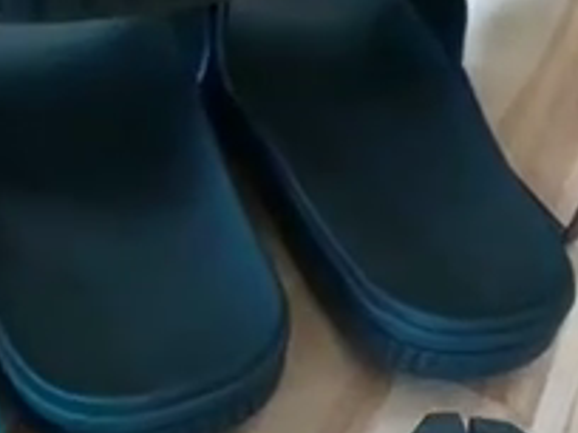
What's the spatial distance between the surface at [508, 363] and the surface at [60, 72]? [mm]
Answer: About 165 mm
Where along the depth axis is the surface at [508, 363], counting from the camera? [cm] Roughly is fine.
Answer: About 26 cm
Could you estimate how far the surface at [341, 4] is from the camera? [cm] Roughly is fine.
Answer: About 36 cm
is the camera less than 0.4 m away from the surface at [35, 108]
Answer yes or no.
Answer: Yes
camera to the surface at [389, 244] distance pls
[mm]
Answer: About 273 mm
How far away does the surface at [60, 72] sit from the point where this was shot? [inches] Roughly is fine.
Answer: About 12 in
